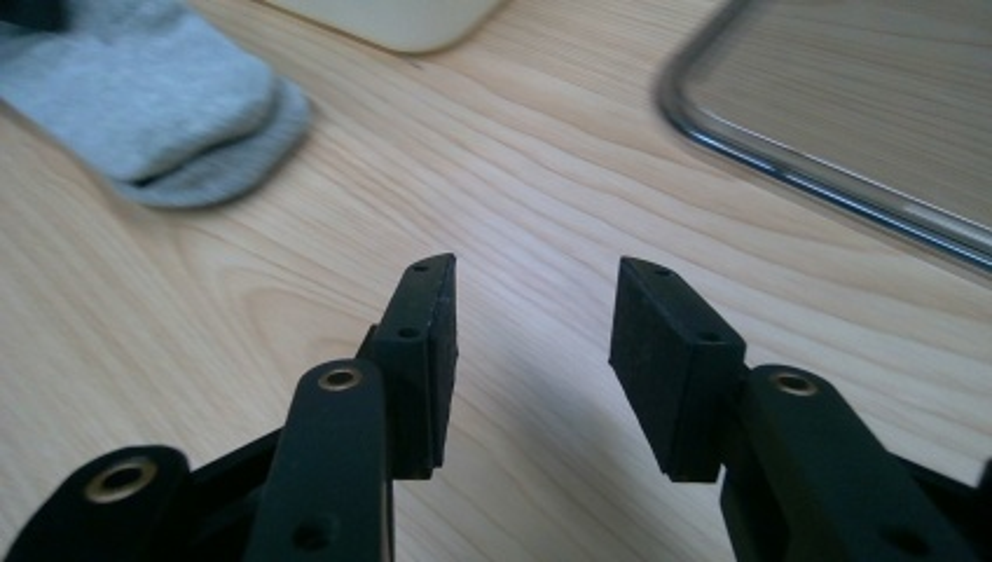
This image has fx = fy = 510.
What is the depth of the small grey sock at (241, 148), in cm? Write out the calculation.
True span ≈ 6.4 cm
Edges: (150, 205), (307, 109)
Apparent span = √((307 - 150)² + (205 - 109)²) = 184 px
Distance from the camera = focal length · true span / apparent span = 510 · 6.4 / 184 = 17.7 cm
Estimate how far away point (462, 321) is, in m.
0.141
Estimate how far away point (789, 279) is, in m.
0.137
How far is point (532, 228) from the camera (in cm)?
15.6
